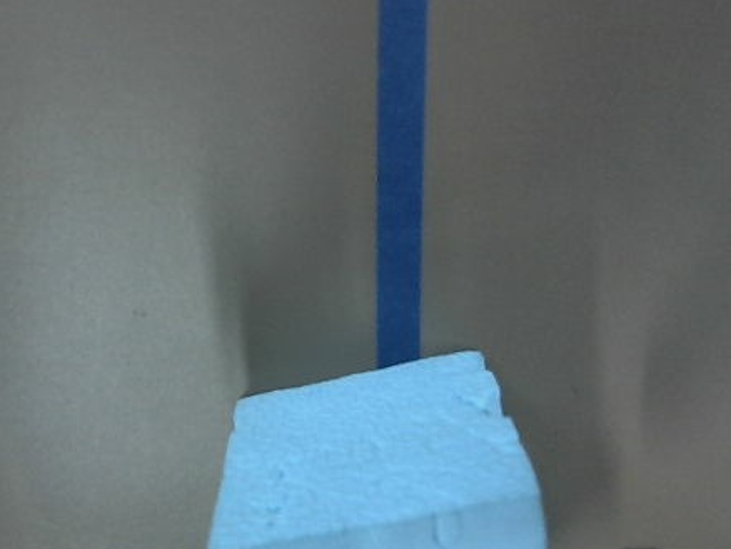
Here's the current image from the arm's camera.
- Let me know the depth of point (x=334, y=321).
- The camera is 178 millimetres from point (x=334, y=321).
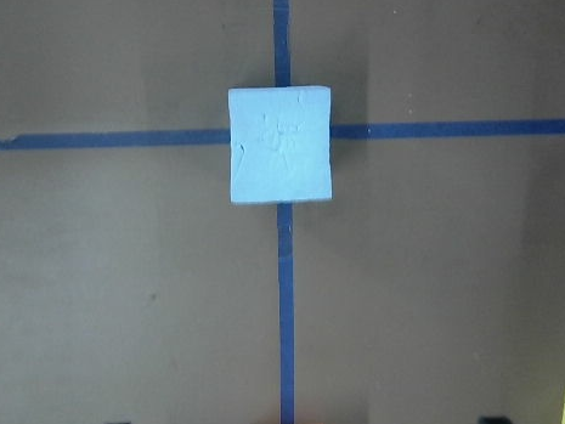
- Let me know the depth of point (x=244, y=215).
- The camera is 382 millimetres from point (x=244, y=215).
